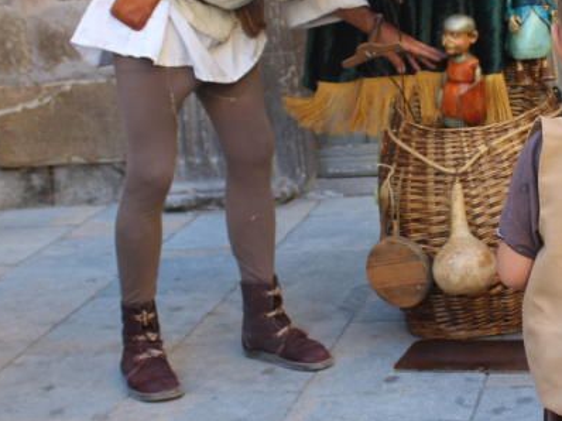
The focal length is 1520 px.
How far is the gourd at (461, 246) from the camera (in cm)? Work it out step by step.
Edge pixels: (459, 179), (459, 295)
True size ≈ 30.6 cm
Size in pixels = 295 - 179 = 116 px
Distance from the camera = focal length · true size / size in pixels = 1520 · 30.6 / 116 = 401.0 cm
